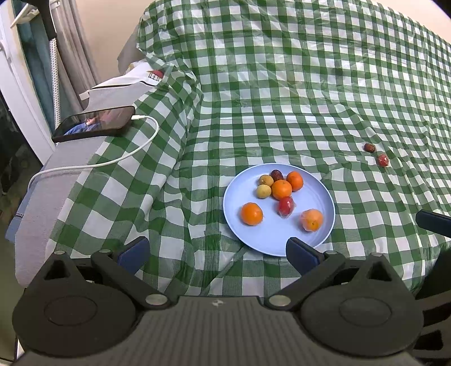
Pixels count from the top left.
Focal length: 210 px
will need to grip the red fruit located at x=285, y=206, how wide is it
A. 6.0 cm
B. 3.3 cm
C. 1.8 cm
B. 3.3 cm

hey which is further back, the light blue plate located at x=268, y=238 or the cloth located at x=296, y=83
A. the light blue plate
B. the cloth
B. the cloth

